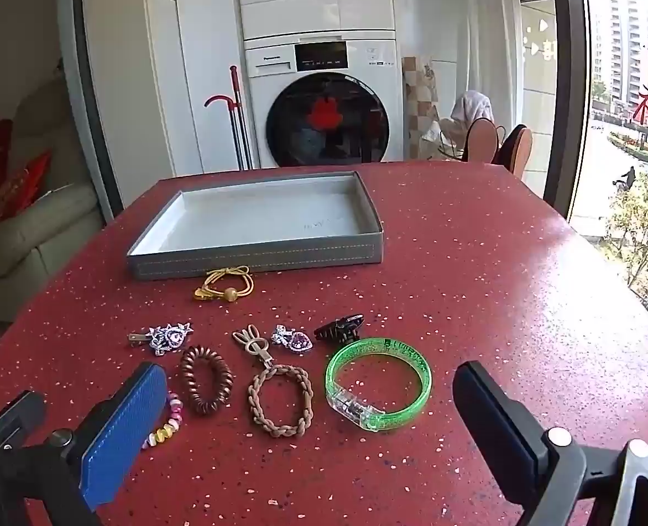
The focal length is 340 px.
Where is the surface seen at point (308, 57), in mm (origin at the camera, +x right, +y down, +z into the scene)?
(-50, -790, 1134)

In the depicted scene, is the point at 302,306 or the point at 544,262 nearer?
the point at 302,306

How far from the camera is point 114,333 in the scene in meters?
0.29

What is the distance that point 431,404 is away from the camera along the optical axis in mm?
214

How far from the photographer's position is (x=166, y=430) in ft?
0.64

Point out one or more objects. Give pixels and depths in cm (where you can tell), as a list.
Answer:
- braided brown band [280,399]
- pink-yellow coil bracelet [163,430]
- grey empty tray [257,262]: 35.5 cm
- green bangle [379,383]
- beige bow clip [254,345]: 26.9 cm
- silver clip [163,337]: 27.3 cm

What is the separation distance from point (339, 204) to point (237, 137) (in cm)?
79.7

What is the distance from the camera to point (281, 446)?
0.639 ft

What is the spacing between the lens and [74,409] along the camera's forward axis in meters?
0.21

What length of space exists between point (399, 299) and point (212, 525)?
244mm

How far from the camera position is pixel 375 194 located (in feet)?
1.73

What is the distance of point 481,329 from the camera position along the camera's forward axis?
270 mm

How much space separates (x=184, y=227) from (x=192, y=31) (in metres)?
1.12

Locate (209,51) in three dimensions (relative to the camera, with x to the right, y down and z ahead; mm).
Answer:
(-452, -859, 1127)

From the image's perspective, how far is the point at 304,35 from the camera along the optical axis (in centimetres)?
108.4

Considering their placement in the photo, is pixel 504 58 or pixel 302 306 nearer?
pixel 302 306

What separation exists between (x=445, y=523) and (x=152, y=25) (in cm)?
132.6

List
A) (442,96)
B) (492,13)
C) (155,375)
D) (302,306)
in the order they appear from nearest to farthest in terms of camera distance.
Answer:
(155,375) → (302,306) → (492,13) → (442,96)
